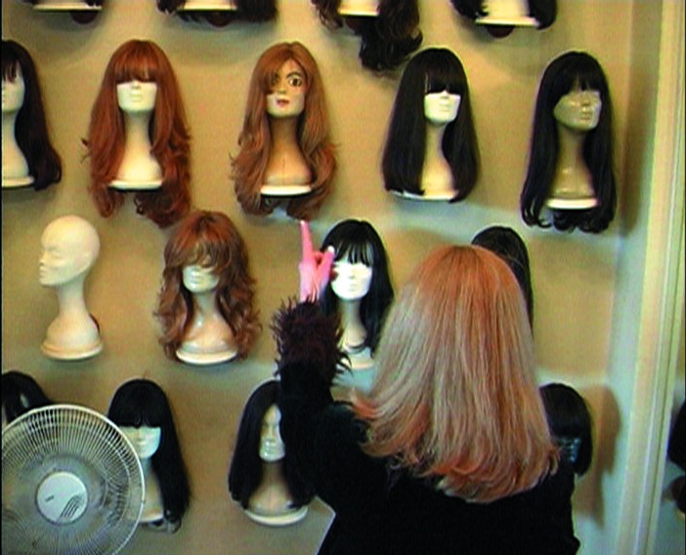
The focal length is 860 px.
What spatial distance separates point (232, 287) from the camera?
2.08 meters

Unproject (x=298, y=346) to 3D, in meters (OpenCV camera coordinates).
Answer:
(-0.08, 0.13, 1.59)

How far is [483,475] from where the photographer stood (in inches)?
51.7

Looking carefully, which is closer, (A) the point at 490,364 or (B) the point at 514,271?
(A) the point at 490,364

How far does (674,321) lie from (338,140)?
2.93ft

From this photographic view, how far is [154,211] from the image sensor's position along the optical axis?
208 cm

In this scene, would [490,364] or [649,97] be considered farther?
[649,97]

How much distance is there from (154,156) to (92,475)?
0.74 meters

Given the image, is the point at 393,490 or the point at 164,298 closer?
the point at 393,490

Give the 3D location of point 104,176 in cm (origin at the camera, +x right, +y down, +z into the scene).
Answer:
(-56, -24, 201)

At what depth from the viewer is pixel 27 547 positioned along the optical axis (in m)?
1.74

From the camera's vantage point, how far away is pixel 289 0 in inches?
81.2

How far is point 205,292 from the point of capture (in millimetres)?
2057

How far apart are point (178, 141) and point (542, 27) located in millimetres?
911

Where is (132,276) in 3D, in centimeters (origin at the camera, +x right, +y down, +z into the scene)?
(-53, 0, 216)

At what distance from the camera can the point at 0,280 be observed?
176cm

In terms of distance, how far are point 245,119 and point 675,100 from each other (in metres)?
0.97

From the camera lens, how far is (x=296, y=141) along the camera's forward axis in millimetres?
2062

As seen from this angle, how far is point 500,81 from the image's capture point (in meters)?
2.12

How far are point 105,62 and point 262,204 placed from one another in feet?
1.67

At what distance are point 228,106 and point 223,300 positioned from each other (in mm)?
474
